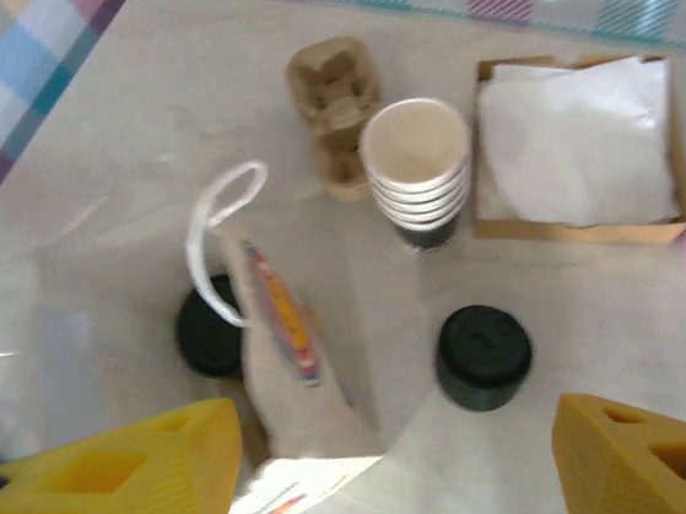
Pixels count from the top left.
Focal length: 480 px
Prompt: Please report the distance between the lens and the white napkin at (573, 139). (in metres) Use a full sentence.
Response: Measured from the camera, the white napkin at (573, 139) is 0.551 metres away.

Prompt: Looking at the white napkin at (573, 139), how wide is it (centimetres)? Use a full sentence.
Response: Measured across, the white napkin at (573, 139) comes to 19.6 centimetres.

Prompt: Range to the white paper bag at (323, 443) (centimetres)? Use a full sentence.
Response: From the lens, the white paper bag at (323, 443) is about 29.4 centimetres away.

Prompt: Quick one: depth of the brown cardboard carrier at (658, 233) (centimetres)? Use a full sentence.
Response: In this image, the depth of the brown cardboard carrier at (658, 233) is roughly 49.4 centimetres.

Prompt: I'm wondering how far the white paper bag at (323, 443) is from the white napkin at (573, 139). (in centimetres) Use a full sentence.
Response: Between the white napkin at (573, 139) and the white paper bag at (323, 443), the distance is 43.4 centimetres.

